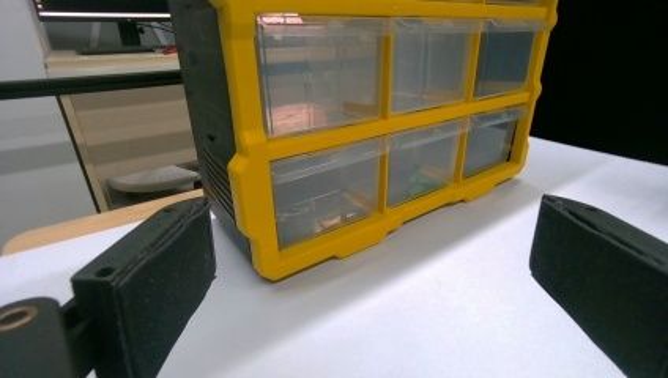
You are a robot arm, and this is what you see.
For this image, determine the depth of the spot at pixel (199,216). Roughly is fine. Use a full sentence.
The estimated depth of the spot at pixel (199,216) from the camera is 9 cm.
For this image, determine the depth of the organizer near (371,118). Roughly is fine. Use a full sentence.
The estimated depth of the organizer near (371,118) from the camera is 30 cm.
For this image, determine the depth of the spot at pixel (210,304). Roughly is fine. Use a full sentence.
The estimated depth of the spot at pixel (210,304) from the camera is 26 cm.
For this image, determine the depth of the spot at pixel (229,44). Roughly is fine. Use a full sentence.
The estimated depth of the spot at pixel (229,44) from the camera is 20 cm.
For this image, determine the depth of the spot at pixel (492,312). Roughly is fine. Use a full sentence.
The estimated depth of the spot at pixel (492,312) from the camera is 25 cm.
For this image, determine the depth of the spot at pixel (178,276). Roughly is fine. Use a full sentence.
The estimated depth of the spot at pixel (178,276) from the camera is 8 cm.
